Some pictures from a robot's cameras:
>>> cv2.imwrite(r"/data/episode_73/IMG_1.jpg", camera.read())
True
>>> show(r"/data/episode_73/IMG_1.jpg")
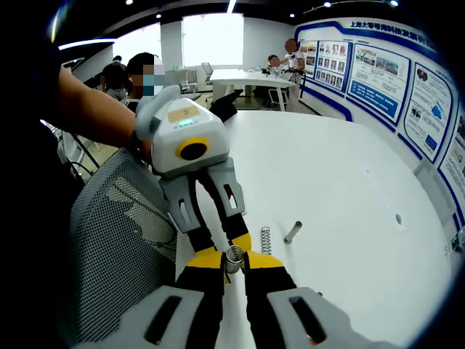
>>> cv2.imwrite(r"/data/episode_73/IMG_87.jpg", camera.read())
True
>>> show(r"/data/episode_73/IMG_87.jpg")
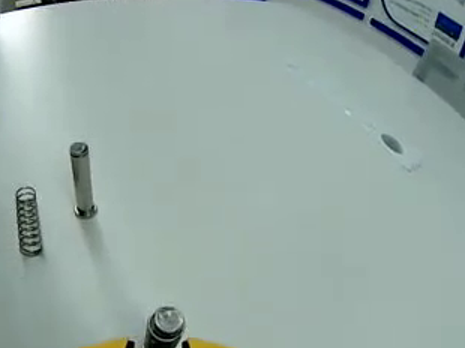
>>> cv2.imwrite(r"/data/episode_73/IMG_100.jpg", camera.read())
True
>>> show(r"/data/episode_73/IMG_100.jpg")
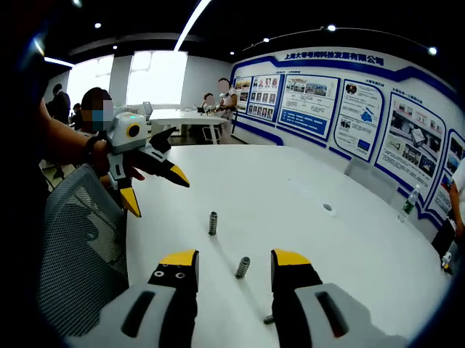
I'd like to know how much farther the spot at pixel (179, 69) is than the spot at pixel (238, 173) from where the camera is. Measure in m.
2.71
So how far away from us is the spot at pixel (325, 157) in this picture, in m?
2.09
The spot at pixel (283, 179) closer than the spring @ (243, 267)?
No
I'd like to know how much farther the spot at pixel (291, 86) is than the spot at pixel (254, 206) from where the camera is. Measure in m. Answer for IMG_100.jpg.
1.92
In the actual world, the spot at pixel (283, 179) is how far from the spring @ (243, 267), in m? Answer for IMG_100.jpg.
0.47
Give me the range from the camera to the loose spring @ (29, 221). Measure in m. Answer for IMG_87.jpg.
0.17
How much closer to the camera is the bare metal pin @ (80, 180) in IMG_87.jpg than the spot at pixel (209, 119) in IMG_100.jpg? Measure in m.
1.95
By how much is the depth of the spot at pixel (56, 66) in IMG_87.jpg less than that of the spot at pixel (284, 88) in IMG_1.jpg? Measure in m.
1.69
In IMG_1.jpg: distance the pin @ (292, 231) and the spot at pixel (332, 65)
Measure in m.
3.46
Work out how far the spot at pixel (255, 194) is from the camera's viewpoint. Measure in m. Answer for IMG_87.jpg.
0.26
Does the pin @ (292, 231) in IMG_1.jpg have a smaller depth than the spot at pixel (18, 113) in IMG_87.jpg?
Yes
